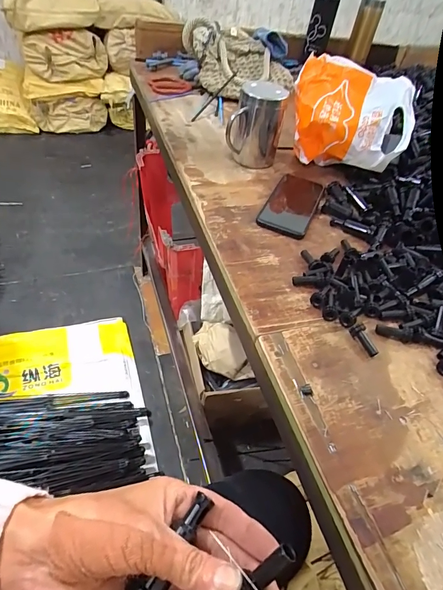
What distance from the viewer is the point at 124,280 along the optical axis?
141.2 cm

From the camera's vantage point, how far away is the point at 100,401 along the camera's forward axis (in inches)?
42.65

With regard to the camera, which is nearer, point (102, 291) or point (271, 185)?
point (271, 185)

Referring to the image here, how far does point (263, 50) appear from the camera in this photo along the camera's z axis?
2.908ft

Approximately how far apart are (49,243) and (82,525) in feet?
4.948

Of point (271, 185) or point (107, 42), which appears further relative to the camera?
point (107, 42)

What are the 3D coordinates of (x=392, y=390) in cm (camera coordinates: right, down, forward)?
(17.6, 9.9, 38.1)

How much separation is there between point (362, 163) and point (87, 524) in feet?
2.056

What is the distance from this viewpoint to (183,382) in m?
1.001

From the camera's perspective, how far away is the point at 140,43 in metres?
0.920

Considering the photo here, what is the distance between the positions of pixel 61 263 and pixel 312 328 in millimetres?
1269

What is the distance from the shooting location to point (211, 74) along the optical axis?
83.8 cm

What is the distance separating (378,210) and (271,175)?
0.187 meters

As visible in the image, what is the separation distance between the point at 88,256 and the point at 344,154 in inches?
45.76

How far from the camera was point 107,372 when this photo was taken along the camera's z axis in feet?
3.742

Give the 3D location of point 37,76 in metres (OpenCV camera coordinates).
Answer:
(-0.929, -1.101, 1.869)

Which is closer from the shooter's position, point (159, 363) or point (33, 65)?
point (159, 363)

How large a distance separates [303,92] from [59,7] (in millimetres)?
1749

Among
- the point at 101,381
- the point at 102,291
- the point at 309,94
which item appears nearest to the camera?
the point at 309,94

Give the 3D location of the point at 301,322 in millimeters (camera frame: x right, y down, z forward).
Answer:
(92, 32, 428)

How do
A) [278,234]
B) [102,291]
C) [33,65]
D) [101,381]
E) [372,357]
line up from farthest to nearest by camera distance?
[33,65] > [102,291] > [101,381] > [278,234] > [372,357]

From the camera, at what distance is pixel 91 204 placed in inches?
67.49

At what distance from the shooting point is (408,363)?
0.407m
